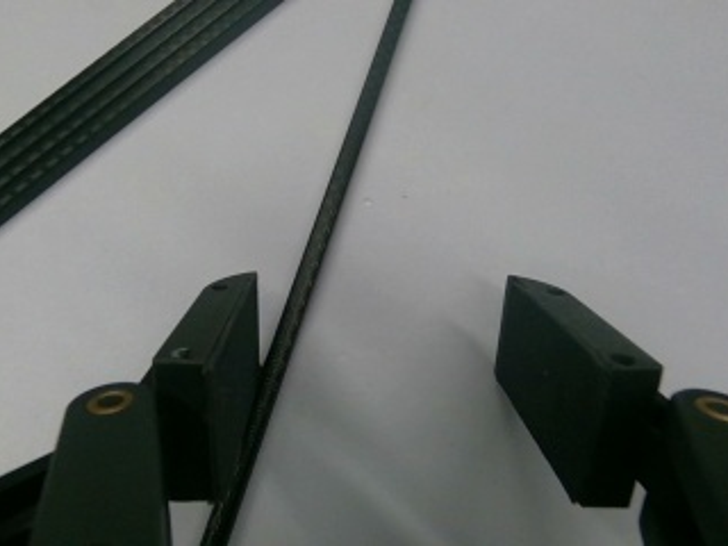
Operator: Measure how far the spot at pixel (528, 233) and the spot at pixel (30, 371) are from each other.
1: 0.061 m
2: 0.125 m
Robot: 2
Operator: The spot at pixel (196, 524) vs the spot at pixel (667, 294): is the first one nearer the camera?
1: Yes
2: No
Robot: 1
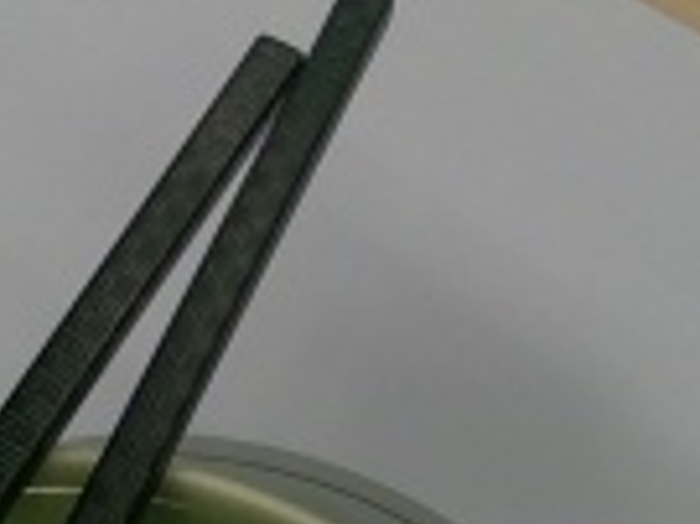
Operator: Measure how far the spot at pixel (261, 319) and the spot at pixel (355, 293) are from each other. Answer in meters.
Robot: 0.018 m
